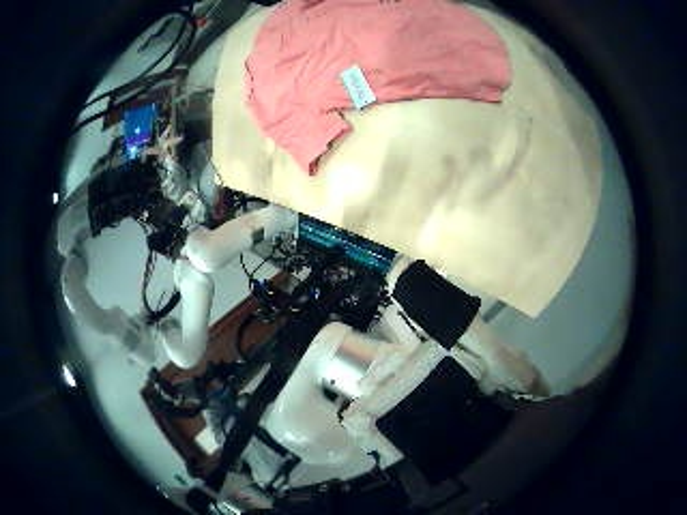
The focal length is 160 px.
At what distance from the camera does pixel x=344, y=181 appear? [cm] approximately 32.9 cm
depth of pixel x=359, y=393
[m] approximately 0.161 m
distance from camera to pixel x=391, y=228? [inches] approximately 12.9 in
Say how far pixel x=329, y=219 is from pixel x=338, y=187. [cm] approximately 8.6 cm
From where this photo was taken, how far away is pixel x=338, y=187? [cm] approximately 34.4 cm
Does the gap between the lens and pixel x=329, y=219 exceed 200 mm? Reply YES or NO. YES
